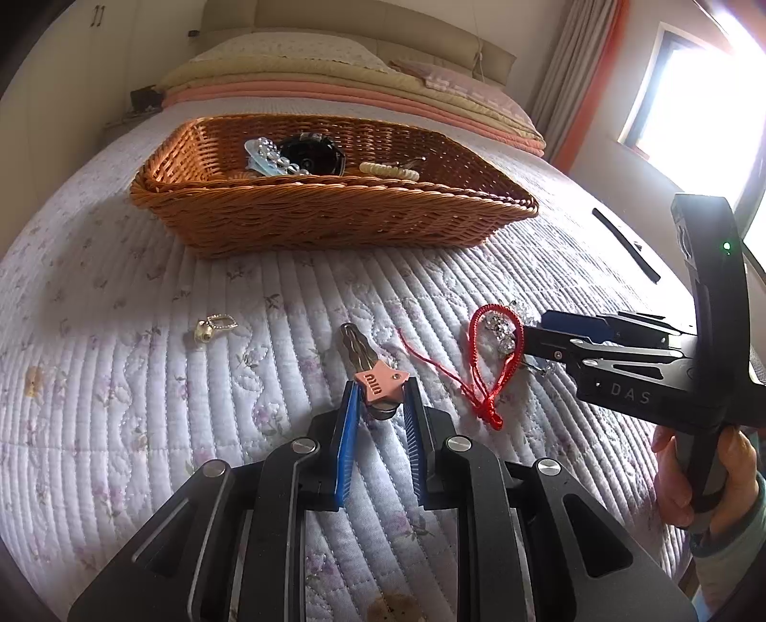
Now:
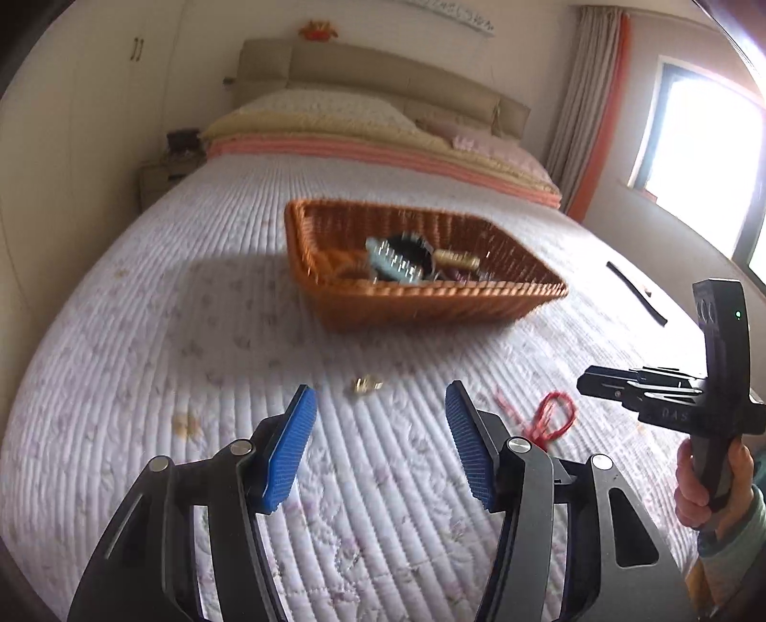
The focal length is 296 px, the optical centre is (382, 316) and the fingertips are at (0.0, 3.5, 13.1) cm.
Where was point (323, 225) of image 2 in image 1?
[227, 143]
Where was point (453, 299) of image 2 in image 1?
[354, 201]
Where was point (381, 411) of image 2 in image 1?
[225, 365]
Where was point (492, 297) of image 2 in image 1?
[415, 200]
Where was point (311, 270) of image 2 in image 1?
[161, 182]
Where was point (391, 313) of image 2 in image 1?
[269, 228]
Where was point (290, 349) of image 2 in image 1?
[143, 285]
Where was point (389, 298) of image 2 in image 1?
[254, 198]
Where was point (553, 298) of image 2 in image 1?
[517, 217]
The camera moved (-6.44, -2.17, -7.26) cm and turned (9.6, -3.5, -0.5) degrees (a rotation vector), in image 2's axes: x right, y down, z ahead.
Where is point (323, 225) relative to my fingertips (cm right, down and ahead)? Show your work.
Match in image 1: (227, 143)
Lens distortion: too large to triangulate
Depth by eye ~ 32.0 cm
Right of the camera ~ -6.8 cm
Down from the camera ~ -10.4 cm
Offset = (right, down, depth) - fingertips = (-6.8, -10.4, 32.0) - (0.0, 3.5, 13.1) = (-6.8, -13.9, 18.9) cm
Between the fingers? no
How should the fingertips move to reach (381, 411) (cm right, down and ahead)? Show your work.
Match in image 1: (225, 365)
Lens distortion: too large to triangulate
Depth by eye ~ 19.1 cm
Right of the camera ~ -0.1 cm
Down from the camera ~ 6.3 cm
Offset = (right, down, depth) - fingertips = (-0.1, 6.3, 19.1) - (0.0, 3.5, 13.1) = (-0.1, 2.8, 6.0) cm
Between the fingers? no
